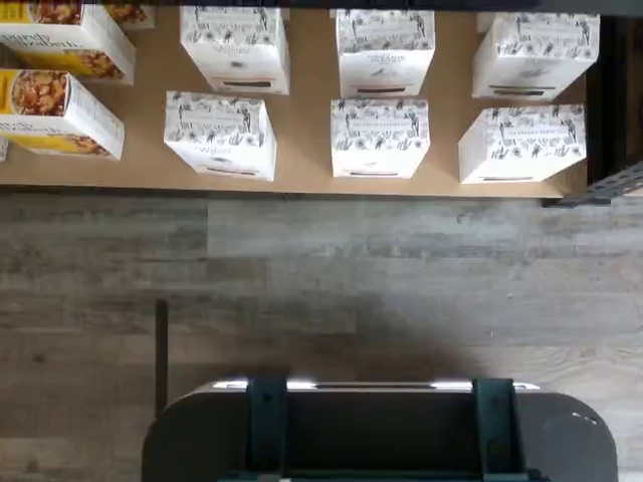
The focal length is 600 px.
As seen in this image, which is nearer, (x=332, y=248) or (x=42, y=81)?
(x=42, y=81)

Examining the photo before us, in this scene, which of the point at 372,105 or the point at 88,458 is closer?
the point at 372,105

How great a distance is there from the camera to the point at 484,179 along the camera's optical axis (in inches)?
34.96

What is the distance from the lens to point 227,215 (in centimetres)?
100.8

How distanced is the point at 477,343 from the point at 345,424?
405mm

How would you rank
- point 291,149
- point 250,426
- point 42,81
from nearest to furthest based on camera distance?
point 250,426
point 42,81
point 291,149

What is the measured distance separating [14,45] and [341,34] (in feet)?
1.431

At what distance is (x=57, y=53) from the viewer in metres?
0.833

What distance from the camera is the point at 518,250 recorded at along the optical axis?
3.259 ft

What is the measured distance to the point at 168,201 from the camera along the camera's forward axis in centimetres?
101.2

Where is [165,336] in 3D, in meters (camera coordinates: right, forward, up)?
(-0.269, 0.991, -0.138)

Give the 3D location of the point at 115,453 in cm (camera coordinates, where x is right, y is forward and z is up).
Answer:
(-34.5, 97.8, -32.3)

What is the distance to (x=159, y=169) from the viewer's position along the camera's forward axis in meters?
0.945

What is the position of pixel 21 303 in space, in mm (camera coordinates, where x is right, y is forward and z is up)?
(-505, 999, -84)

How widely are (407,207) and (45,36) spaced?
0.577m

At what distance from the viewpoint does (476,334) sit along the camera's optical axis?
0.983m

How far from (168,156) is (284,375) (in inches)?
15.50

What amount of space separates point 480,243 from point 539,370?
222mm

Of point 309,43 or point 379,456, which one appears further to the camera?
point 309,43

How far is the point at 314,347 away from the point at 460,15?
1.883 feet

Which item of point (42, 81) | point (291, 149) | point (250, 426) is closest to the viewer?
point (250, 426)

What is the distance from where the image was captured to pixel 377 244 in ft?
3.277

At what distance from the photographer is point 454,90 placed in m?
0.942
